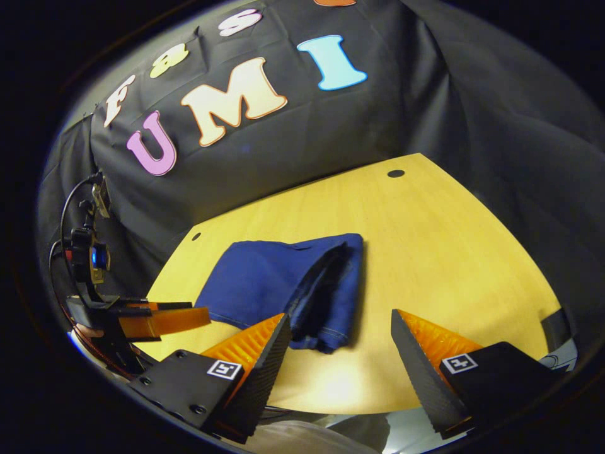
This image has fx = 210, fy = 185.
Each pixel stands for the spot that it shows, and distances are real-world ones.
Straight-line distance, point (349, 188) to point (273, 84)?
539 mm

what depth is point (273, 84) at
566 mm

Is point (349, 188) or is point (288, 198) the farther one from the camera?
point (288, 198)

